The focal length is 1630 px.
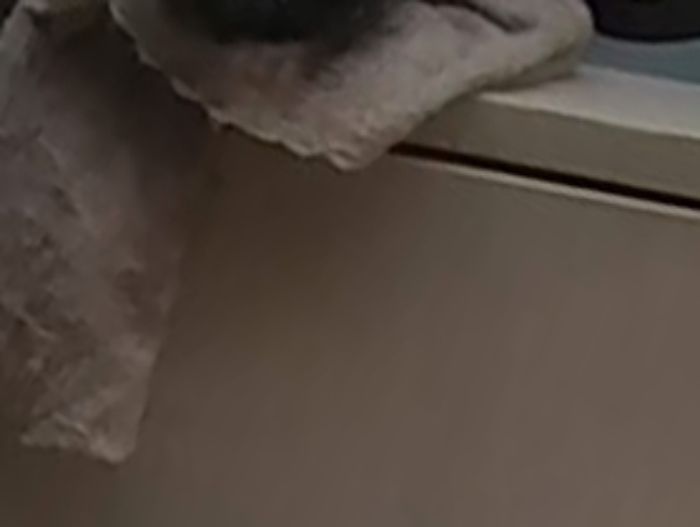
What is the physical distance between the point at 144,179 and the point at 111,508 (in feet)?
0.434

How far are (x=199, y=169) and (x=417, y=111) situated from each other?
2.87 inches

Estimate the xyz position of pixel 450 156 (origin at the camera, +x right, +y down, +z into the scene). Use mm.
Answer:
(30, -32, 495)

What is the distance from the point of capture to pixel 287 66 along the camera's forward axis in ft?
1.593

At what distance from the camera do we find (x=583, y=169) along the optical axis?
0.485m

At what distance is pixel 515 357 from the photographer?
1.695 ft

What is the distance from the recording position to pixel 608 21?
546 millimetres

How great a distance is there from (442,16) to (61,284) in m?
0.144

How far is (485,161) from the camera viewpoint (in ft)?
1.614

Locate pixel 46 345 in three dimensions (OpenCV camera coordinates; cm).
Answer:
(-9.4, 2.5, 50.5)

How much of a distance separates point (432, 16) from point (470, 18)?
1.2cm

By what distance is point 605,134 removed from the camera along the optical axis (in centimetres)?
47.9

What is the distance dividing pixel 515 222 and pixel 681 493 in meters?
0.099

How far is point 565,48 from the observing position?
1.695 feet

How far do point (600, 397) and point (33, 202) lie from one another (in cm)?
18.5

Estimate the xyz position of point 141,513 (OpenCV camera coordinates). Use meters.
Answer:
(-0.071, 0.085, 0.563)

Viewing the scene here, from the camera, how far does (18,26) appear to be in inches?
19.51

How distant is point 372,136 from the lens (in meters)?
0.473
